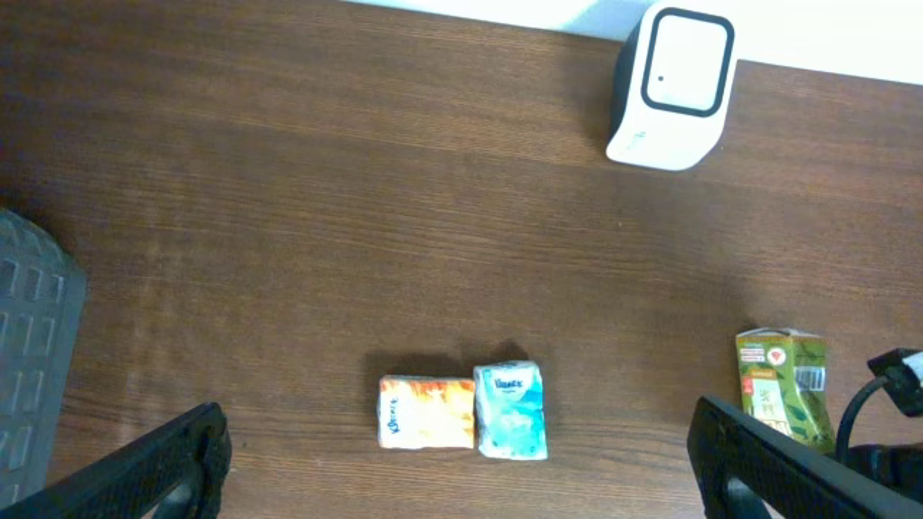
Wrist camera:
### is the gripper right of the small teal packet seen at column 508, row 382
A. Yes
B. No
B

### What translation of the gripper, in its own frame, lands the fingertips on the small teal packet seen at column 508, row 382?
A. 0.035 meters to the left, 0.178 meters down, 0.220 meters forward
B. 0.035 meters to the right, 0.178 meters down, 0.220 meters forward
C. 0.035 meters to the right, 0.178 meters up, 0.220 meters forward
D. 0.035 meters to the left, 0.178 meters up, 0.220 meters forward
B

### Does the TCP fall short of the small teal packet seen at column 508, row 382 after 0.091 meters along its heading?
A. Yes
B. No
A

